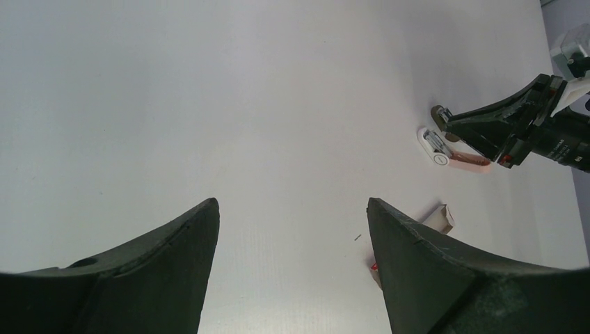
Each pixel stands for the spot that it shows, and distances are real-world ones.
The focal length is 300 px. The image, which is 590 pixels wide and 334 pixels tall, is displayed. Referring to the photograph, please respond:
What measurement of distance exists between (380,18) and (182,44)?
30.9cm

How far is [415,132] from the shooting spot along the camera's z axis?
46.3 cm

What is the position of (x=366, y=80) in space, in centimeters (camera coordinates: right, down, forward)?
(9.9, -13.0, 43.4)

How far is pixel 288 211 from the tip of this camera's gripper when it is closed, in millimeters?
202

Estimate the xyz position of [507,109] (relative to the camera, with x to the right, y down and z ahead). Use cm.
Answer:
(24.9, -7.2, 35.3)

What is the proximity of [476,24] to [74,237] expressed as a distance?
734mm

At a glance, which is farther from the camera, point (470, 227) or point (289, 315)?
point (470, 227)

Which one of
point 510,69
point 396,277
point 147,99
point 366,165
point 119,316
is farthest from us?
point 510,69

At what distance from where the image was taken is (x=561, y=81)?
1.070 ft

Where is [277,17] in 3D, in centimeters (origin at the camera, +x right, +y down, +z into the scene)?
(-2.6, -19.4, 38.0)

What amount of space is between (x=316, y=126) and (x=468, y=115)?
0.690ft

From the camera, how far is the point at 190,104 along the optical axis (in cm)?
31.5

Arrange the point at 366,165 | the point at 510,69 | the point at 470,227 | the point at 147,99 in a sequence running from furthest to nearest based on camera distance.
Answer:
the point at 510,69 → the point at 470,227 → the point at 366,165 → the point at 147,99

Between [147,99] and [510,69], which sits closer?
[147,99]

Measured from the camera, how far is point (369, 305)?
14.95 inches

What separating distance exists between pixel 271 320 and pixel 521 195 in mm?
539

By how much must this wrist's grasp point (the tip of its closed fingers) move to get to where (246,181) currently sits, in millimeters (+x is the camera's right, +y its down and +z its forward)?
(-54, -4, 182)

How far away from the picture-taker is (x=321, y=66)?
40.1 centimetres

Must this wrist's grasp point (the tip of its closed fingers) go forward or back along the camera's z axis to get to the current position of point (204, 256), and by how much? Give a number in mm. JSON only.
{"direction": "back", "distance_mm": 26}

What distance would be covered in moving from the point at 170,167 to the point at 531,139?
0.39 m

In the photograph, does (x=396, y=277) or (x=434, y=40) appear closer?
(x=396, y=277)

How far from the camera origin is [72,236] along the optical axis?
25.4cm

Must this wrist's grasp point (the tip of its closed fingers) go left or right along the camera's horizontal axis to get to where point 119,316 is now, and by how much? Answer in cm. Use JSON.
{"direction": "left", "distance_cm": 3.7}

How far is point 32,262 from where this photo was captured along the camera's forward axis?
24.0cm

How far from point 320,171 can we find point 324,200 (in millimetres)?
36

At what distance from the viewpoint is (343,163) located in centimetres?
39.4

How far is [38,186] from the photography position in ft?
0.82
